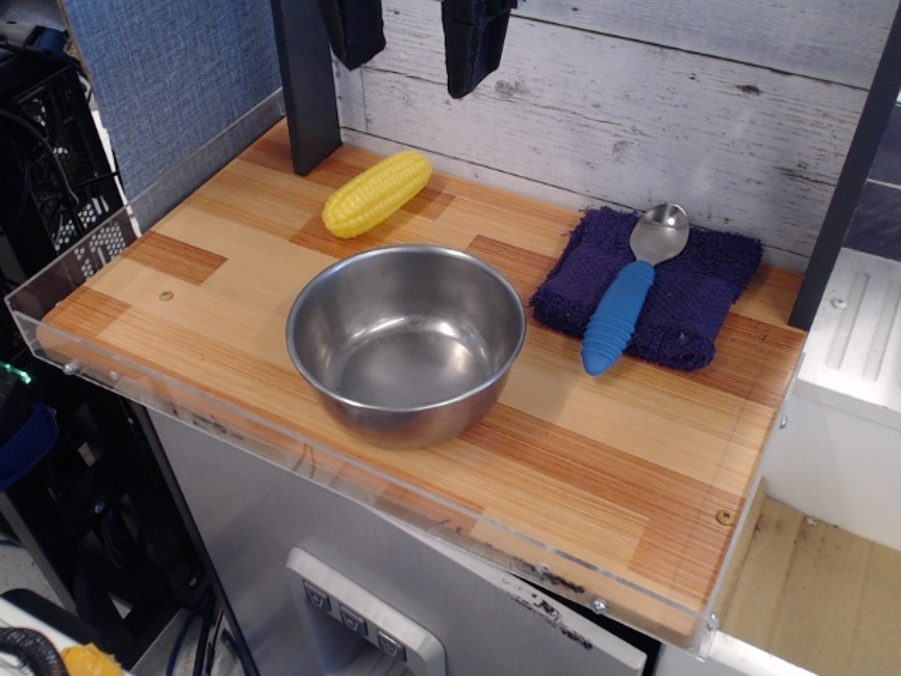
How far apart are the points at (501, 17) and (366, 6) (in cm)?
6.5
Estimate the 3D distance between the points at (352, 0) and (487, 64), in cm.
6.3
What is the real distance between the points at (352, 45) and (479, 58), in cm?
5.9
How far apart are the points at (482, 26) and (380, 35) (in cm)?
7.6
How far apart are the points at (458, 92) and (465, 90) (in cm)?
0.4
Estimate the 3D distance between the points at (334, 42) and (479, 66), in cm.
6.5
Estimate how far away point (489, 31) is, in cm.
34.3
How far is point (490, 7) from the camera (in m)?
0.32
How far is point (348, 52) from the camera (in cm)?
36.6
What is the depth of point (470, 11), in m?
0.31
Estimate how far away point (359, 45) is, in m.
0.37
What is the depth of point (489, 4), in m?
0.32
